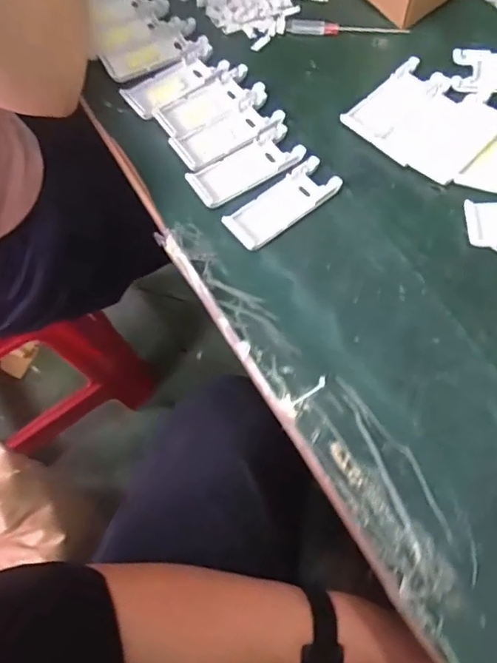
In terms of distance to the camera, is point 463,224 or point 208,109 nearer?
point 463,224

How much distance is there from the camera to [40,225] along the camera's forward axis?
1.986ft

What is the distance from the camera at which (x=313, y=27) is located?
544mm

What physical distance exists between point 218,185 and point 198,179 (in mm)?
19

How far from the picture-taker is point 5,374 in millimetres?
1098

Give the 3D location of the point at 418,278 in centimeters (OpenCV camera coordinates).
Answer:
(14.0, -4.4, 43.5)

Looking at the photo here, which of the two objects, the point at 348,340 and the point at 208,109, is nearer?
the point at 348,340

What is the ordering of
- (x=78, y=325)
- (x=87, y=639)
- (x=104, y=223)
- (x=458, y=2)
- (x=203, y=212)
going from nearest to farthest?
(x=87, y=639) < (x=203, y=212) < (x=458, y=2) < (x=104, y=223) < (x=78, y=325)

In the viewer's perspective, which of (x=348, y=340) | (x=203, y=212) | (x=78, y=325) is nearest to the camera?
(x=348, y=340)

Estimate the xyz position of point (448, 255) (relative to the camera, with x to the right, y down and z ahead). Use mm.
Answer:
(168, -63, 440)

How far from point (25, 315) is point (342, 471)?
43.4cm

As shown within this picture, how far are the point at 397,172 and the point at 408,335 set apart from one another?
155 millimetres

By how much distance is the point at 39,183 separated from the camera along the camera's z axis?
61.4cm

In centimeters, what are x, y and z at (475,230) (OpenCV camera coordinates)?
(19.1, -8.5, 44.3)

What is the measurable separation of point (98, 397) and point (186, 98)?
633 mm

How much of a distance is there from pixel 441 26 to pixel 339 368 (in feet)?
1.241

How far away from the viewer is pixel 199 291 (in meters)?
0.434

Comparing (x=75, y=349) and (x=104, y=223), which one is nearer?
(x=104, y=223)

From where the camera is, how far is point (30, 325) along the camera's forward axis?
0.651m

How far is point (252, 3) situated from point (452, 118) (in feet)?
0.820

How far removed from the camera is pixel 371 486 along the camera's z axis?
373mm

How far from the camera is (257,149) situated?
19.03 inches

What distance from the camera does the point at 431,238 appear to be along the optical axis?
0.447 m
